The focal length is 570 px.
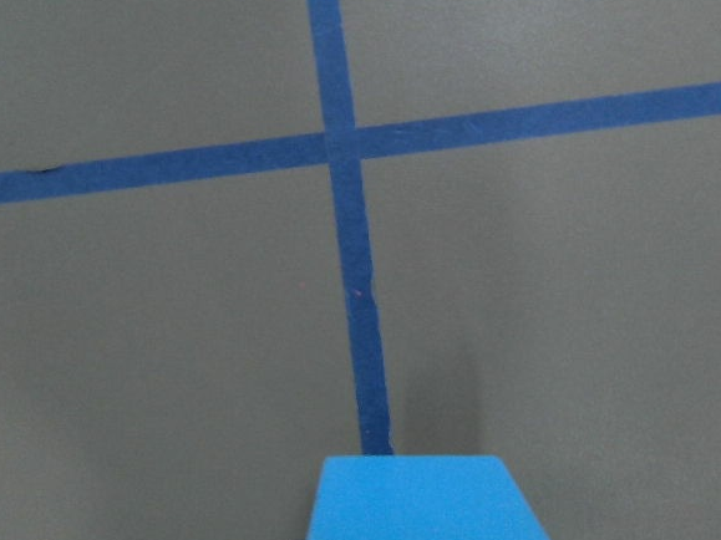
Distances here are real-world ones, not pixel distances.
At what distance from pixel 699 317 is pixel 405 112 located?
113 mm

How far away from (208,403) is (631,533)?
5.52 inches

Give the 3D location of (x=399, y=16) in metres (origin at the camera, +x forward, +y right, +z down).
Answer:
(0.180, 0.012, -0.080)

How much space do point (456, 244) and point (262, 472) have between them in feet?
0.314

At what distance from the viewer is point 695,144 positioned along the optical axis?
0.178 metres

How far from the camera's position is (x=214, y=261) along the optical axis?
0.184 meters

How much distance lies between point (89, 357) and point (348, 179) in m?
0.101

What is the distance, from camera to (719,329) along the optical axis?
17.9 cm

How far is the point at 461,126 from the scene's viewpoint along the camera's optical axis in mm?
181

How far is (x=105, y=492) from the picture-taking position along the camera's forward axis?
0.187 meters

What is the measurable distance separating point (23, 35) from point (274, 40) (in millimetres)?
82

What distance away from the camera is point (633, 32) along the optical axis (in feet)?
0.583

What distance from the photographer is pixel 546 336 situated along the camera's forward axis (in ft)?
0.595

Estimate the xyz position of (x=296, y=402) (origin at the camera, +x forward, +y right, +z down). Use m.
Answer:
(0.185, -0.020, 0.042)

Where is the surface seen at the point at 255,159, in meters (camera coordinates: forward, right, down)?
(0.183, -0.033, -0.035)

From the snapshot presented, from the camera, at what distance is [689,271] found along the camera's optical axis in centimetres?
17.9

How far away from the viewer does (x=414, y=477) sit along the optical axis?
139mm

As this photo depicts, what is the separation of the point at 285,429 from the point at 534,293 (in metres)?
0.090
